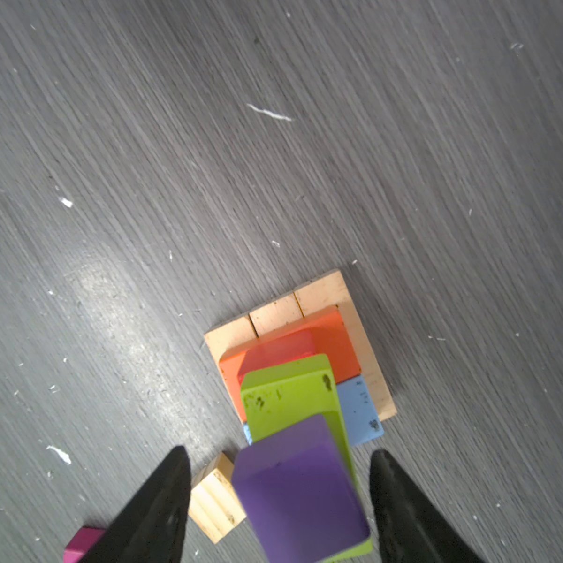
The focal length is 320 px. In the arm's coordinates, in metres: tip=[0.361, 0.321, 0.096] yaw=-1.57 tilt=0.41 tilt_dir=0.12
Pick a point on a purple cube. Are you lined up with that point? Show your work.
Purple cube: at (292, 482)
Spot straight below the gripper: (278, 463)
Gap right in the image ≈ 0.004 m
Gap up in the image ≈ 0.001 m
Image right, in the arm's axes = (cos(yaw), sin(yaw)) = (cos(-1.57), sin(-1.57)) = (0.001, -1.000)
Image up, in the arm's axes = (-sin(yaw), cos(yaw)) = (1.000, 0.001)
Move = gap right · image right + gap up · image up = 0.004 · (0.001, -1.000) + 0.001 · (1.000, 0.001) = (0.001, -0.004) m
Target = tip + move = (0.361, 0.321) + (0.001, -0.004) = (0.362, 0.317) m
Distance to move = √(0.001² + (-0.004)²) = 0.004 m
Lined up (within 0.02 m)? 0.004 < 0.02, so yes
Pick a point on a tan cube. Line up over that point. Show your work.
Tan cube: at (216, 513)
Spot straight below the gripper: (278, 463)
Gap right in the image ≈ -0.036 m
Gap up in the image ≈ -0.068 m
Image right, in the arm's axes = (cos(yaw), sin(yaw)) = (cos(-1.57), sin(-1.57)) = (0.001, -1.000)
Image up, in the arm's axes = (-sin(yaw), cos(yaw)) = (1.000, 0.001)
Move = gap right · image right + gap up · image up = -0.036 · (0.001, -1.000) + (-0.068) · (1.000, 0.001) = (-0.068, 0.036) m
Target = tip + move = (0.361, 0.321) + (-0.068, 0.036) = (0.293, 0.357) m
Distance to move = √((-0.068)² + 0.036²) = 0.077 m
Already lined up (within 0.02 m)? 0.077 ≥ 0.02, so no
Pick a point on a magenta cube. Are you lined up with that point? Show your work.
Magenta cube: at (82, 540)
Spot straight below the gripper: (278, 463)
Gap right in the image ≈ -0.115 m
Gap up in the image ≈ -0.091 m
Image right, in the arm's axes = (cos(yaw), sin(yaw)) = (cos(-1.57), sin(-1.57)) = (0.001, -1.000)
Image up, in the arm's axes = (-sin(yaw), cos(yaw)) = (1.000, 0.001)
Move = gap right · image right + gap up · image up = -0.115 · (0.001, -1.000) + (-0.091) · (1.000, 0.001) = (-0.091, 0.115) m
Target = tip + move = (0.361, 0.321) + (-0.091, 0.115) = (0.270, 0.436) m
Distance to move = √((-0.091)² + 0.115²) = 0.147 m
Lined up (within 0.02 m)? 0.147 ≥ 0.02, so no
